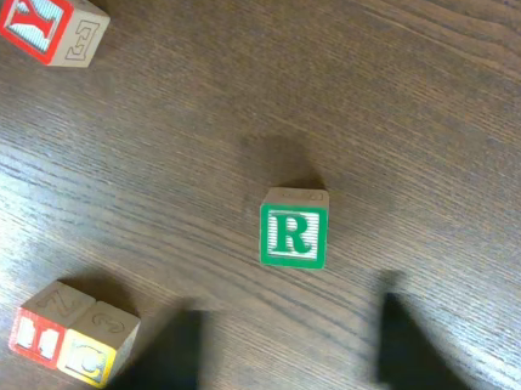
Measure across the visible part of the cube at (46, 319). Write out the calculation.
Physical size ≈ 2.8 cm
Edges: (22, 306), (65, 331)
Size in pixels = √((65 − 22)² + (331 − 306)²) = 50 px
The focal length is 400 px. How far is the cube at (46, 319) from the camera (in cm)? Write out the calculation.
Depth = focal length × physical size ÷ size in pixels = 400 × 2.8 ÷ 50 = 22.4 cm
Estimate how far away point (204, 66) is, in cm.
19.5
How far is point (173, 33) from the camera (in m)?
0.19
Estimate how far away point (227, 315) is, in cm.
22.7
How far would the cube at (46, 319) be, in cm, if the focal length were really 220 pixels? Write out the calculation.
Depth = focal length × physical size ÷ size in pixels = 220 × 2.8 ÷ 50 = 12.3 cm
